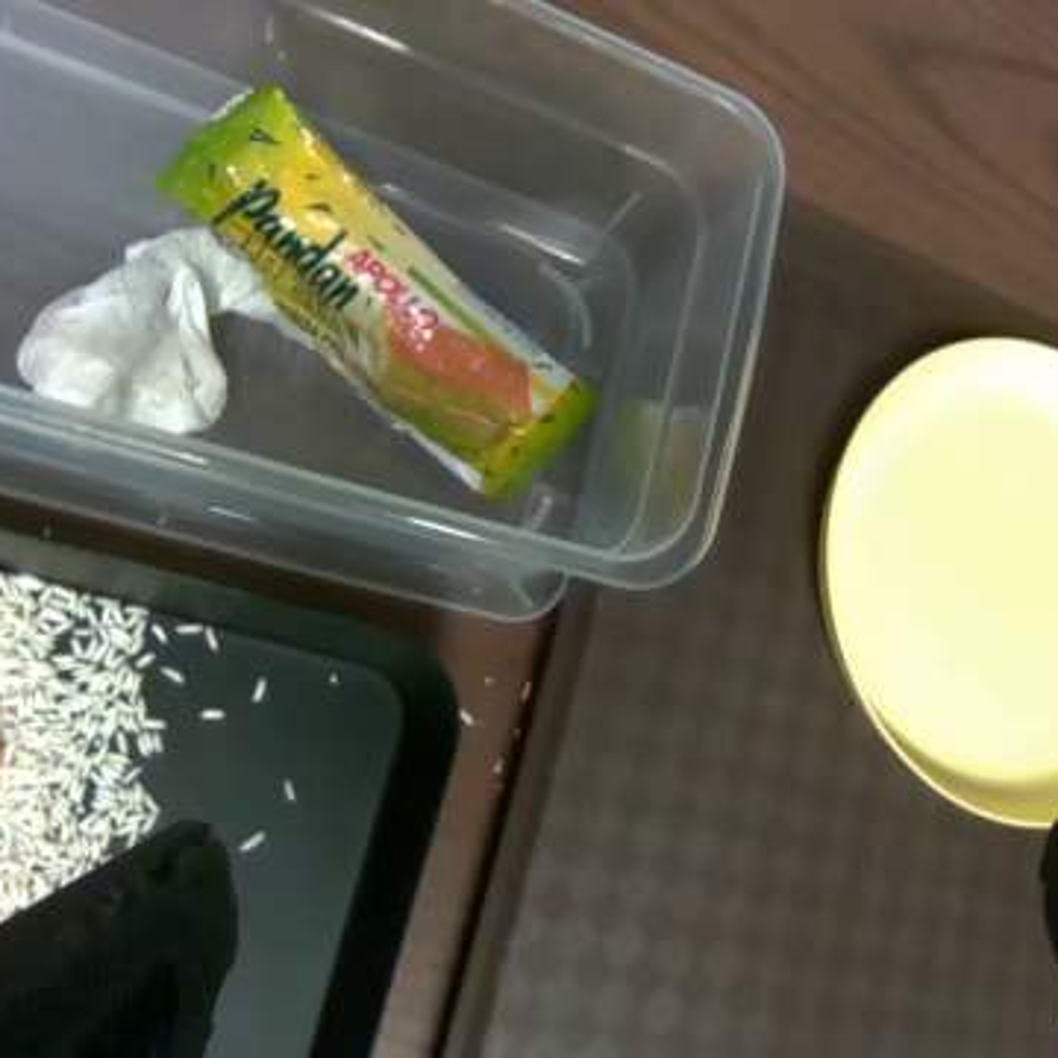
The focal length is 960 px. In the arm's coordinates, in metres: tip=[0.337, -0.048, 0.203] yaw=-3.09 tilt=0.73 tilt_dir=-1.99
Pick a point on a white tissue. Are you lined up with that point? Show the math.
White tissue: at (119, 357)
Going straight down, the gripper lands at: (365, 757)
Offset right in the image ≈ -0.074 m
Offset up in the image ≈ 0.103 m
Image right, in the arm's axes = (cos(yaw), sin(yaw)) = (cos(-3.09), sin(-3.09)) = (-0.999, -0.052)
Image up, in the arm's axes = (-sin(yaw), cos(yaw)) = (0.052, -0.999)
Move = offset right · image right + offset up · image up = -0.074 · (-0.999, -0.052) + 0.103 · (0.052, -0.999) = (0.079, -0.099) m
Goal = tip + move = (0.337, -0.048) + (0.079, -0.099) = (0.416, -0.147) m
Distance to move = √(0.079² + (-0.099)²) = 0.127 m
Lined up (within 0.02 m)? 0.127 ≥ 0.02, so no
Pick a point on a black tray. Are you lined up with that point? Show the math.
Black tray: at (354, 733)
Going straight down, the gripper lands at: (365, 757)
Offset right in the image ≈ -0.005 m
Offset up in the image ≈ 0.007 m
Image right, in the arm's axes = (cos(yaw), sin(yaw)) = (cos(-3.09), sin(-3.09)) = (-0.999, -0.052)
Image up, in the arm's axes = (-sin(yaw), cos(yaw)) = (0.052, -0.999)
Move = offset right · image right + offset up · image up = -0.005 · (-0.999, -0.052) + 0.007 · (0.052, -0.999) = (0.005, -0.007) m
Goal = tip + move = (0.337, -0.048) + (0.005, -0.007) = (0.342, -0.055) m
Distance to move = √(0.005² + (-0.007)²) = 0.009 m
Lined up (within 0.02 m)? 0.009 < 0.02, so yes
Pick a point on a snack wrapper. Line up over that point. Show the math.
Snack wrapper: at (439, 362)
Going straight down, the gripper lands at: (365, 757)
Offset right in the image ≈ 0.012 m
Offset up in the image ≈ 0.121 m
Image right, in the arm's axes = (cos(yaw), sin(yaw)) = (cos(-3.09), sin(-3.09)) = (-0.999, -0.052)
Image up, in the arm's axes = (-sin(yaw), cos(yaw)) = (0.052, -0.999)
Move = offset right · image right + offset up · image up = 0.012 · (-0.999, -0.052) + 0.121 · (0.052, -0.999) = (-0.006, -0.122) m
Goal = tip + move = (0.337, -0.048) + (-0.006, -0.122) = (0.331, -0.170) m
Distance to move = √((-0.006)² + (-0.122)²) = 0.122 m
Lined up before moving (within 0.02 m)? 0.122 ≥ 0.02, so no
